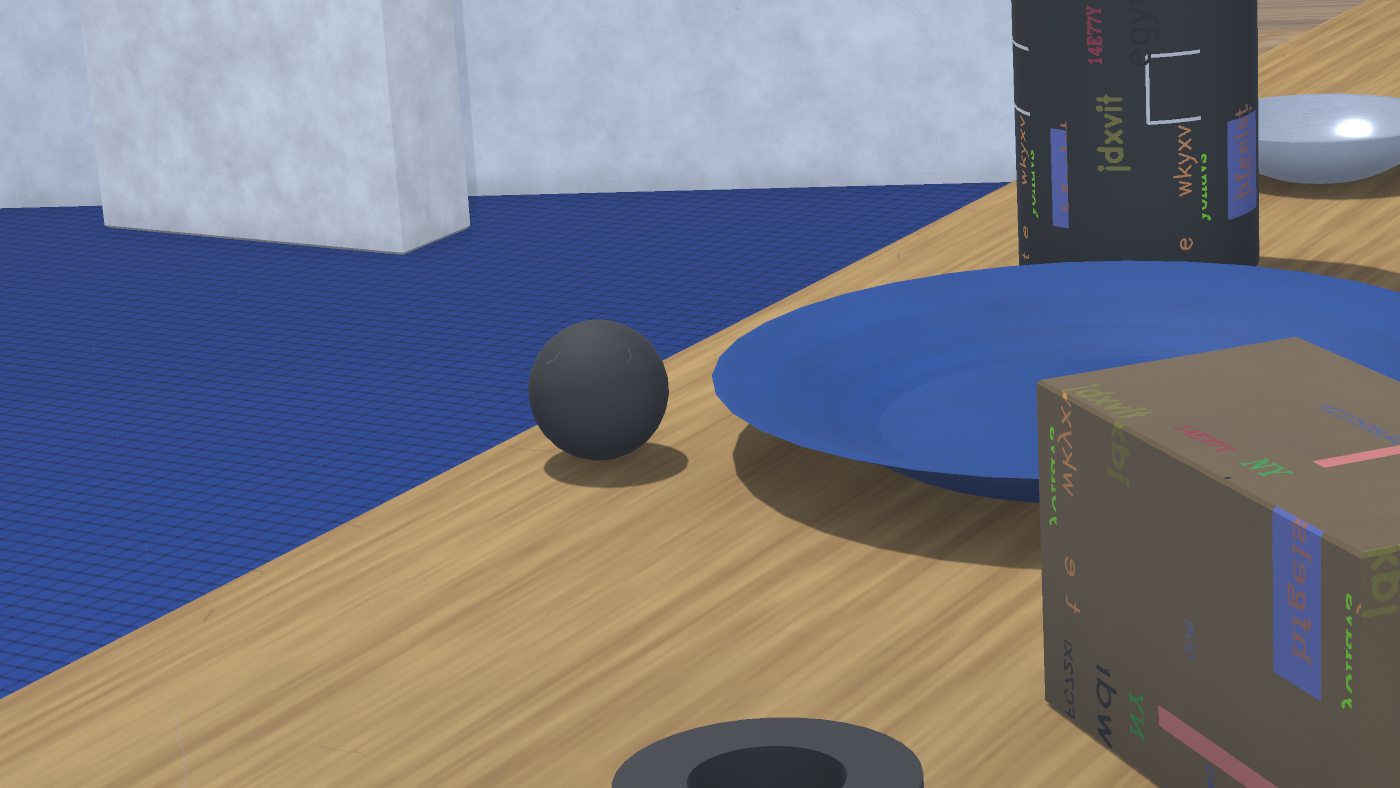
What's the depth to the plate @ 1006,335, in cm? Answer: 95.4
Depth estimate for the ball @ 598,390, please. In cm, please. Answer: 86.4
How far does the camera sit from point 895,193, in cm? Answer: 401.7
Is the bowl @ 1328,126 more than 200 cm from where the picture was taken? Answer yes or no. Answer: no
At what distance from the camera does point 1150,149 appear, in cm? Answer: 99.1
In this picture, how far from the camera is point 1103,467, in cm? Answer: 65.1
